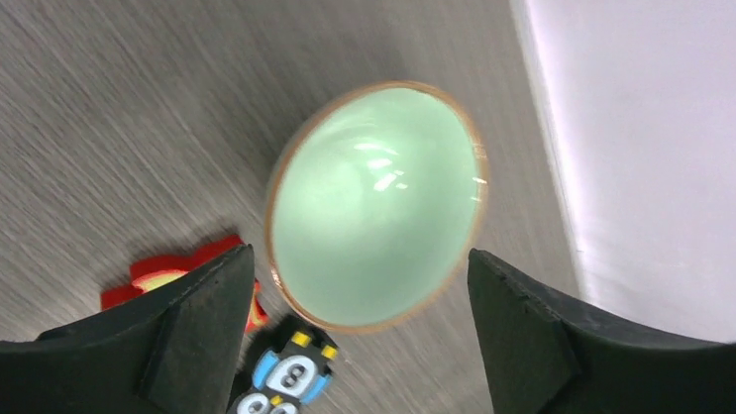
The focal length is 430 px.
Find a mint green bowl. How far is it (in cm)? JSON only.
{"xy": [376, 193], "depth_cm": 23.0}
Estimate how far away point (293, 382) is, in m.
0.253
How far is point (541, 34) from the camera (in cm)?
30.5
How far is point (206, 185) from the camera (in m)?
0.210
